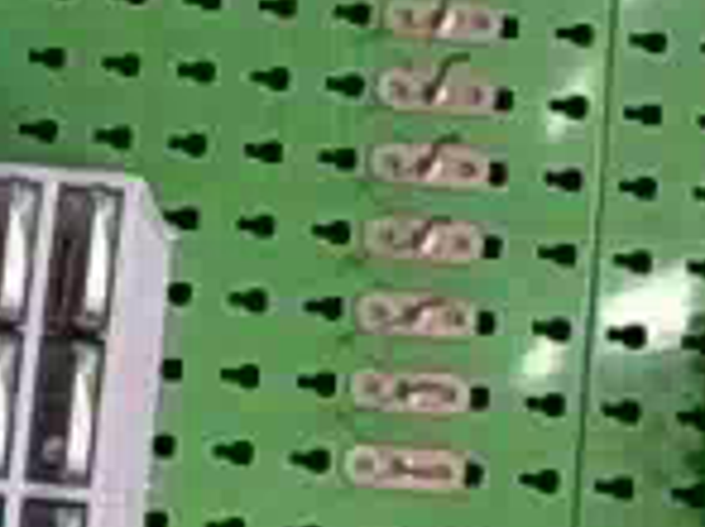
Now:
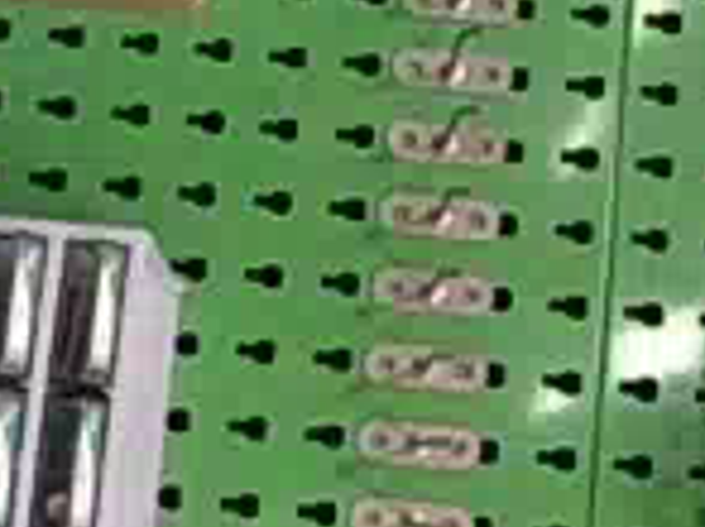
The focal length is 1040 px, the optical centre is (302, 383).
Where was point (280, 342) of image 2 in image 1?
[272, 290]
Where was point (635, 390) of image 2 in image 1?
[623, 337]
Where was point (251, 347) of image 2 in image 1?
[243, 296]
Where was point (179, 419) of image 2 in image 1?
[173, 367]
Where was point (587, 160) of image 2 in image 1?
[576, 108]
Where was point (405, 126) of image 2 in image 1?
[394, 74]
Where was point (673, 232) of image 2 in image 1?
[661, 179]
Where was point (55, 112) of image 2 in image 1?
[44, 62]
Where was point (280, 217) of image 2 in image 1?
[270, 166]
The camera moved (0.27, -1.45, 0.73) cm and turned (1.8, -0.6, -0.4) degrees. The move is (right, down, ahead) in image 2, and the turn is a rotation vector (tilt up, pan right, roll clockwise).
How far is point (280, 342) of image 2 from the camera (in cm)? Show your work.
Same point in image 1: (272, 290)
Lens distortion: small
With the camera's turn undone = (272, 290) rotated by (-1.8, 0.6, 0.4) degrees = (283, 323)
Parallax in y = 323 - 342 = -19 px
Pixels from centre = 323 - 383 = -60 px
Depth = (focal length × move down - pixels from centre × move ahead) / parallax = (1040 × (-1.45) - (-60) × 0.73) / (-19) = (-1508 - (-43.8)) / (-19) = -1464.2 / (-19) = 77.1 cm
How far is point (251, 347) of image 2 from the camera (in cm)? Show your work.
Same point in image 1: (243, 296)
Lens distortion: small
With the camera's turn undone = (243, 296) rotated by (-1.8, 0.6, 0.4) degrees = (255, 328)
Parallax in y = 328 - 347 = -19 px
Pixels from centre = 328 - 383 = -55 px
Depth = (focal length × move down - pixels from centre × move ahead) / parallax = (1040 × (-1.45) - (-55) × 0.73) / (-19) = (-1508 - (-40.15)) / (-19) = -1467.85 / (-19) = 77.3 cm
